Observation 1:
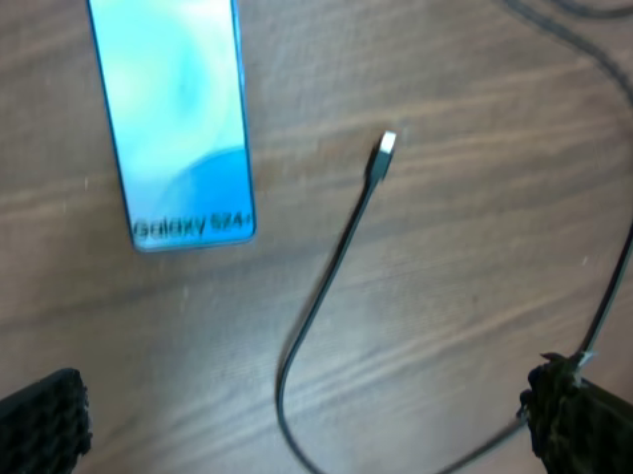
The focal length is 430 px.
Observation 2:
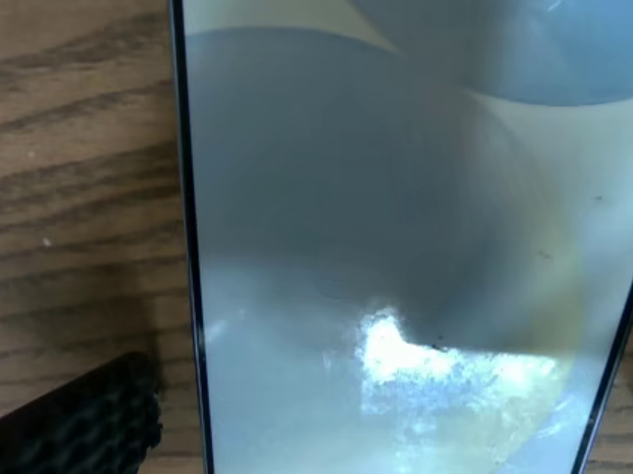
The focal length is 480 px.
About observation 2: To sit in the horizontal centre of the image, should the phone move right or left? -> left
